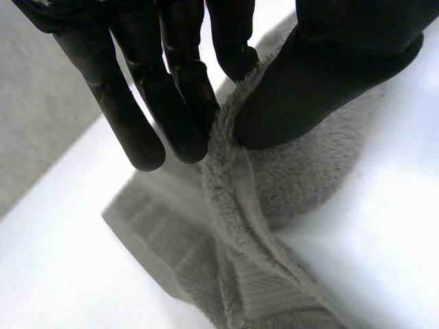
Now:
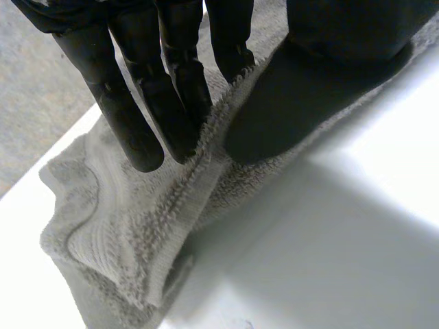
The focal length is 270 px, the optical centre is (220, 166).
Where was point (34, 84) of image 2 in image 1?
[23, 127]
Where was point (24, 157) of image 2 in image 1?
[14, 190]
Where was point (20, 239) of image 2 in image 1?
[32, 268]
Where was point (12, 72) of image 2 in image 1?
[3, 118]
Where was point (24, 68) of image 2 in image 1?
[14, 114]
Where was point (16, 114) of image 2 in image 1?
[7, 154]
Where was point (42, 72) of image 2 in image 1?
[30, 116]
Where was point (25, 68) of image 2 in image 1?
[15, 113]
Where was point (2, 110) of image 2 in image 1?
out of view
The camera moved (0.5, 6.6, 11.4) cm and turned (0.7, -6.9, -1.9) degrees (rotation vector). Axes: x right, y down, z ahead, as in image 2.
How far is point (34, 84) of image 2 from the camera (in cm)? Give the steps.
Match in image 1: (23, 127)
Lens distortion: small
Without the rotation = (23, 127) rotated by (-0.7, 6.9, 1.9) degrees = (70, 128)
Shift in y = 128 - 84 = 44 px
Pixels from centre = 128 - 166 = -38 px
Depth = (focal length * move down - pixels from centre * move ahead) / shift = (270 * 6.6 - (-38) * 11.4) / 44 = (1782 - (-433.2)) / 44 = 2215.2 / 44 = 50.3 cm
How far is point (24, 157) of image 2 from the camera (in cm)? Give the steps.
Match in image 1: (14, 190)
Lens distortion: small
Without the rotation = (14, 190) rotated by (-0.7, 6.9, 1.9) degrees = (60, 186)
Shift in x = 60 - 24 = 36 px
Pixels from centre = 60 - 220 = -160 px
Depth = (focal length * move right - pixels from centre * move ahead) / shift = (270 * 0.5 - (-160) * 11.4) / 36 = (135 - (-1824)) / 36 = 1959 / 36 = 54.4 cm
